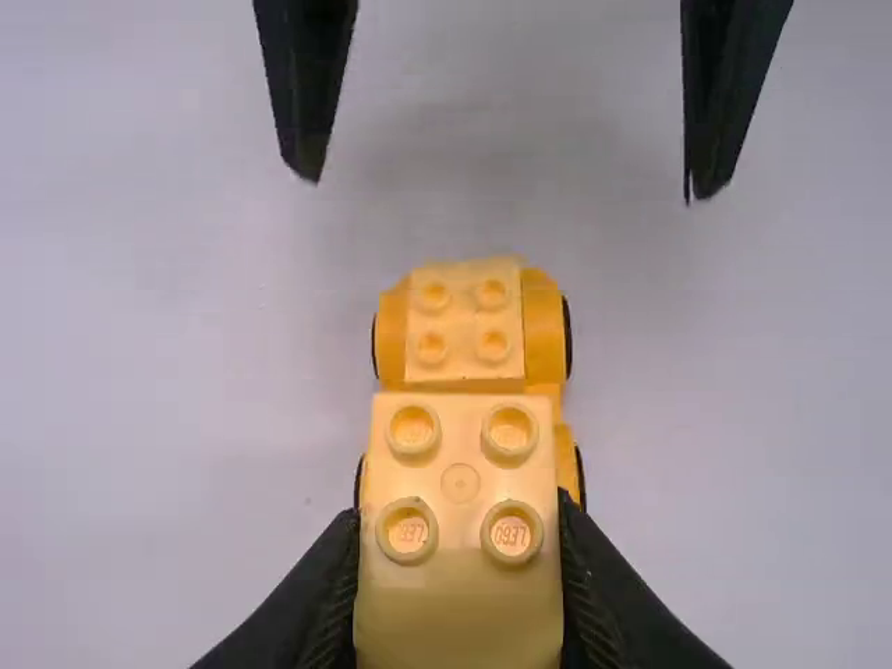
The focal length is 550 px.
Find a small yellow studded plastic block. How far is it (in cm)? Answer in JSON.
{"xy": [460, 556], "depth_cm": 8.4}
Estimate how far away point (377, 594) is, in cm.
8.3
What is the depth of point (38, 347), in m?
0.213
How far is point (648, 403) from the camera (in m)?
0.173
